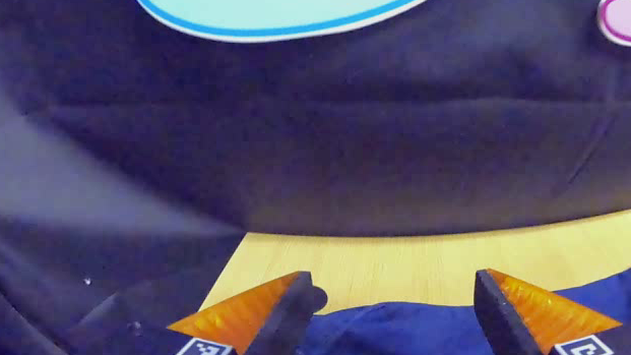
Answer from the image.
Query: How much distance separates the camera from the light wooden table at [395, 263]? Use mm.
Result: Around 473 mm
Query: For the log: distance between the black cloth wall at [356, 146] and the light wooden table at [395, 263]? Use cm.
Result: Around 25.0 cm
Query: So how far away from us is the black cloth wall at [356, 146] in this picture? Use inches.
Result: Around 12.8 in
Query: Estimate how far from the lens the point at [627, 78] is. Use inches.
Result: Around 7.6 in
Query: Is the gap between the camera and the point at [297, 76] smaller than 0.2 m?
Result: No
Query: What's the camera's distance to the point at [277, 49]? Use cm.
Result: Around 24.5 cm
